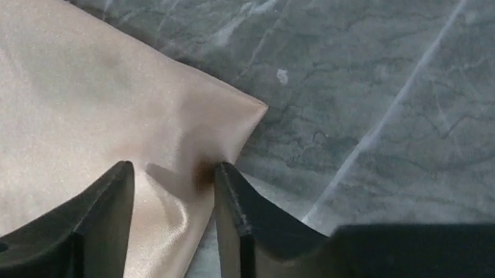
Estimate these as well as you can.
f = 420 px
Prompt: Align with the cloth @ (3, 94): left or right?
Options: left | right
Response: left

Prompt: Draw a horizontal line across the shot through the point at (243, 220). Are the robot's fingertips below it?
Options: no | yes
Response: no

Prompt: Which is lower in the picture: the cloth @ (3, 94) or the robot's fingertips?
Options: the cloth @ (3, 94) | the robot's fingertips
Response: the robot's fingertips

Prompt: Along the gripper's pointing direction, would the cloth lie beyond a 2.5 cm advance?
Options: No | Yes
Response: Yes

